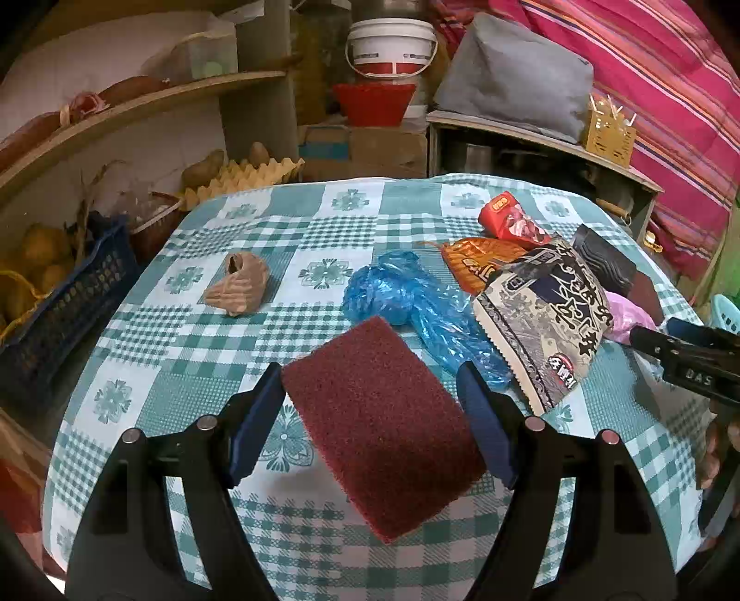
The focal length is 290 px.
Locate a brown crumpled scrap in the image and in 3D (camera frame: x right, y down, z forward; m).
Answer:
(241, 291), at (-0.099, -0.002, 0.205)

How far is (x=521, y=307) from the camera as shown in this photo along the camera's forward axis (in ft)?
0.517

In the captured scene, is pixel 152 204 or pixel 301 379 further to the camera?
pixel 152 204

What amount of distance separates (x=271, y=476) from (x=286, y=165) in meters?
0.720

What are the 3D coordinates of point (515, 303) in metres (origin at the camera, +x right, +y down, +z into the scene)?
(0.090, 0.006, 0.160)

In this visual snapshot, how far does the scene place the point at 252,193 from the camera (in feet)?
1.277

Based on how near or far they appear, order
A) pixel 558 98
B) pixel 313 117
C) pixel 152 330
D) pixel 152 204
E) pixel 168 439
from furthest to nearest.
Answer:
pixel 313 117
pixel 558 98
pixel 152 204
pixel 152 330
pixel 168 439

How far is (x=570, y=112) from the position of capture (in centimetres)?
53.1

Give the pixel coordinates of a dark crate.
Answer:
[56, 315]

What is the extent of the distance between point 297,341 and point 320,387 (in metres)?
0.098

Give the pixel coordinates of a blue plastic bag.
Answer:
[416,305]

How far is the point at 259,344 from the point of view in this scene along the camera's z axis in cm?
19.6

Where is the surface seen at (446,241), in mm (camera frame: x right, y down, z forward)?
(79, -55, 286)

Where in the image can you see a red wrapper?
(509, 222)

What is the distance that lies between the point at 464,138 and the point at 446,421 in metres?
0.888

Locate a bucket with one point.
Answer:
[391,46]

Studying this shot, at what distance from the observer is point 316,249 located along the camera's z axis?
28.5 centimetres

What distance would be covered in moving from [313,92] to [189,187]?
48.4cm

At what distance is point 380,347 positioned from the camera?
0.117 metres

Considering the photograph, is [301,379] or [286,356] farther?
[286,356]

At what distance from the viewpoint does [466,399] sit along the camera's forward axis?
0.099m

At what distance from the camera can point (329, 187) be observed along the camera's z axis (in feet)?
1.227

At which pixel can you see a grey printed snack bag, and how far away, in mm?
(546, 324), 147 mm
